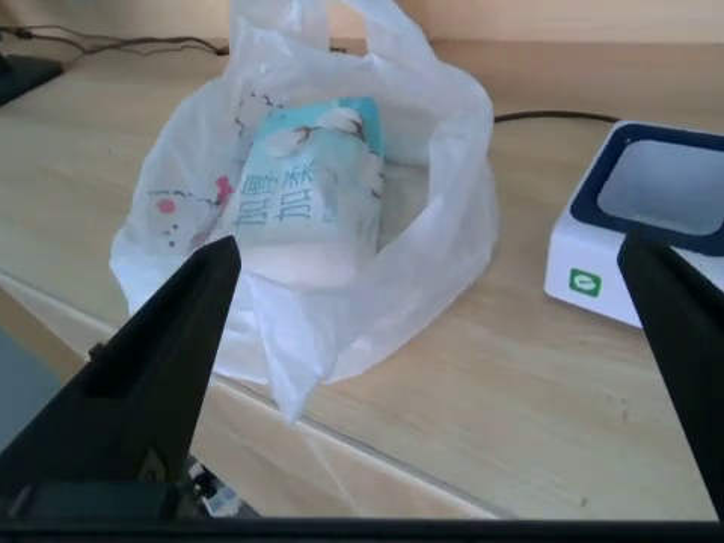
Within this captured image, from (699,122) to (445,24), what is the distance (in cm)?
32.7

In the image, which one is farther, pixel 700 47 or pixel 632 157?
pixel 700 47

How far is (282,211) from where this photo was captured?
0.316 m

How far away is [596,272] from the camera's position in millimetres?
270

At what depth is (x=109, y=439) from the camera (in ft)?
0.232

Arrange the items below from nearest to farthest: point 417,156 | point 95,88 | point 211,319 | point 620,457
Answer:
1. point 211,319
2. point 620,457
3. point 417,156
4. point 95,88

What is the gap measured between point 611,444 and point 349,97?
34.9cm

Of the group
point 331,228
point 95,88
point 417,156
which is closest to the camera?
point 331,228

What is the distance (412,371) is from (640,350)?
5.16 inches

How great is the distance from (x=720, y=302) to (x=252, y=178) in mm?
307

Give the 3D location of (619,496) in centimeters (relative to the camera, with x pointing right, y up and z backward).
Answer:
(12.1, -10.6, -22.4)

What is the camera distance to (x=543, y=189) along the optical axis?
38.2 cm

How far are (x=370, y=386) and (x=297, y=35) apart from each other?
1.047 ft

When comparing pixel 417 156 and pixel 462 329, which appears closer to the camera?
pixel 462 329

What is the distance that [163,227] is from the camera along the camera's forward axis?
1.162 feet

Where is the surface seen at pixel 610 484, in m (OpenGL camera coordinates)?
(0.119, -0.102, -0.229)

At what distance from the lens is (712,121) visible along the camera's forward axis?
15.28 inches

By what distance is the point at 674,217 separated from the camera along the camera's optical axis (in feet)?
0.834

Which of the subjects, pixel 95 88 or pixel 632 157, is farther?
pixel 95 88

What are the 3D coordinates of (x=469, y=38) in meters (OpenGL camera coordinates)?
(0.132, 0.285, -0.595)

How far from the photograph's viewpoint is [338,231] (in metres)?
0.300

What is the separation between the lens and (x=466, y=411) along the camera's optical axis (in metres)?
0.273

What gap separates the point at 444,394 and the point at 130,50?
99.1 centimetres
